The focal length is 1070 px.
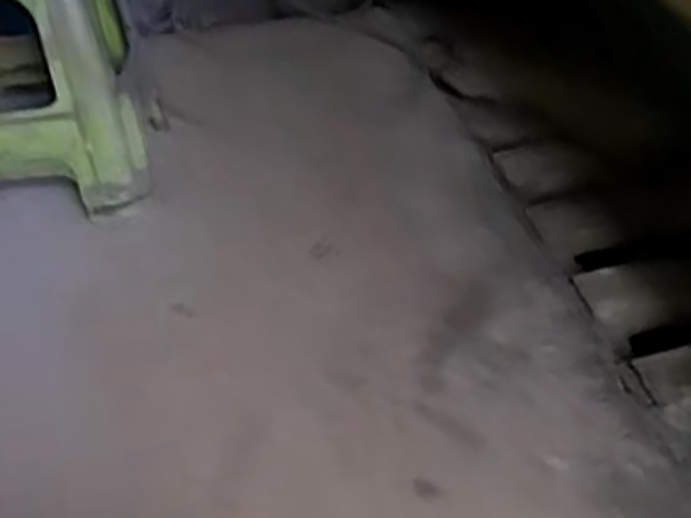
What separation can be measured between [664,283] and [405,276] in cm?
40.8

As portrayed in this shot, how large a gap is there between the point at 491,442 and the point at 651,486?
18.5 centimetres

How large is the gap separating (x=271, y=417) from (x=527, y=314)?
0.38m

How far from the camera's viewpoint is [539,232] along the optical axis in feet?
5.42

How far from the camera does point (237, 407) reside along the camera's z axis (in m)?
1.30

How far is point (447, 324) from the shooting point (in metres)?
1.48

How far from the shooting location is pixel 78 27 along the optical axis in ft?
5.22

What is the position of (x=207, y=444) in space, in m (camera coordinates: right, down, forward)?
(-0.152, 0.210, 1.292)

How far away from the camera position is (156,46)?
7.313ft

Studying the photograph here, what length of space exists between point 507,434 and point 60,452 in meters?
0.52

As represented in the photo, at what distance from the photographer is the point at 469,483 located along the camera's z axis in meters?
1.19

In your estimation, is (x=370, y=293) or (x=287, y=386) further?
(x=370, y=293)

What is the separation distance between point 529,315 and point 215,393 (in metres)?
0.42

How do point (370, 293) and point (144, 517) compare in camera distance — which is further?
point (370, 293)

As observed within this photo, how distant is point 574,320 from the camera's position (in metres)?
1.41

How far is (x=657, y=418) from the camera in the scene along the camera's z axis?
129.2 cm

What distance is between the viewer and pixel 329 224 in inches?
68.80

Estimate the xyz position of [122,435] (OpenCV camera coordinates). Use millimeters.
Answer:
(-248, 200, 1314)

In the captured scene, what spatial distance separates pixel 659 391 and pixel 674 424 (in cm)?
4.3

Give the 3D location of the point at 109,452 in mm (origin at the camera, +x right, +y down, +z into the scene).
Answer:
(-261, 218, 1305)
